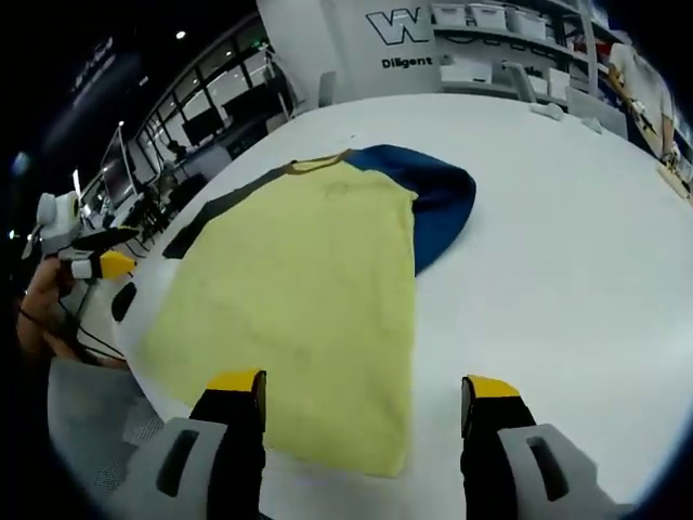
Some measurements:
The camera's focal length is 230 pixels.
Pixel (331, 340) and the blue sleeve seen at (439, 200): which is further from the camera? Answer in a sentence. Between pixel (331, 340) and the blue sleeve seen at (439, 200), the greater distance from the camera belongs to the blue sleeve seen at (439, 200).
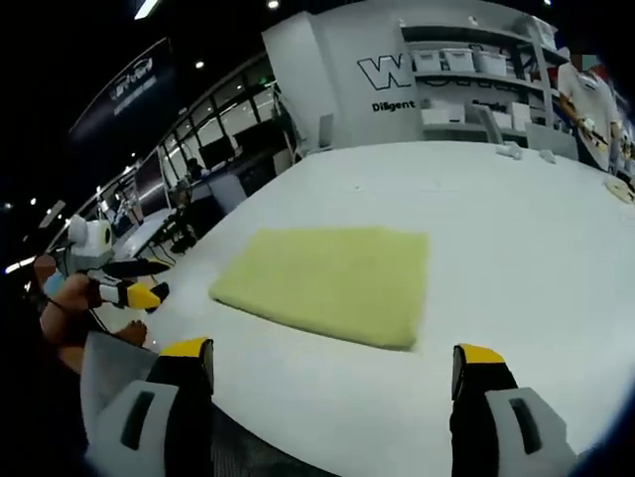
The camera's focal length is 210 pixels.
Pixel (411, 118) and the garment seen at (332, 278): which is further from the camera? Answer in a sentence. Between pixel (411, 118) and the garment seen at (332, 278), the greater distance from the camera belongs to pixel (411, 118).
